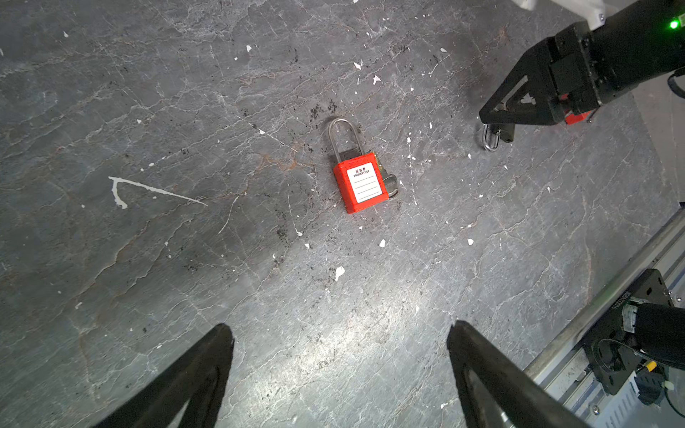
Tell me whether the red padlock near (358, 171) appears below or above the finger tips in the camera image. In the camera image, the red padlock near (358, 171) is above the finger tips.
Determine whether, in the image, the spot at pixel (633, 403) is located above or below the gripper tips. In the image, the spot at pixel (633, 403) is below the gripper tips.
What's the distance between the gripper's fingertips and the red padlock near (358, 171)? 152 mm away.
